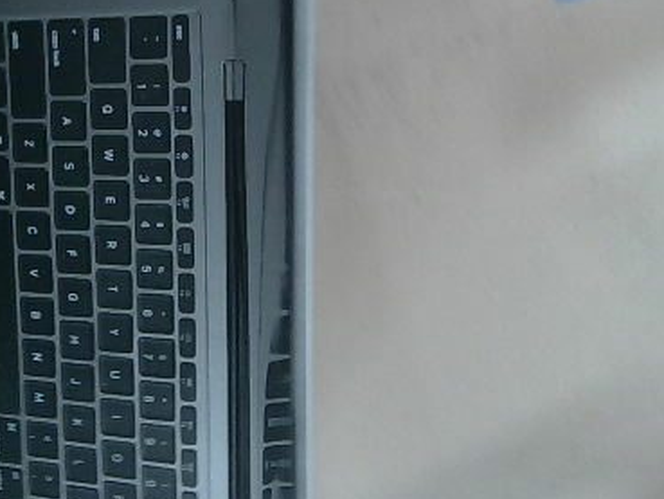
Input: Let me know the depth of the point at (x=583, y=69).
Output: approximately 0.429 m
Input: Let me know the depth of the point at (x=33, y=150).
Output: approximately 0.351 m
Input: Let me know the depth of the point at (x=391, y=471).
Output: approximately 0.449 m
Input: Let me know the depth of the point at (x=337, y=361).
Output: approximately 0.433 m
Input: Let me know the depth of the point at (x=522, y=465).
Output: approximately 0.462 m
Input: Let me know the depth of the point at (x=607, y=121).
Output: approximately 0.437 m
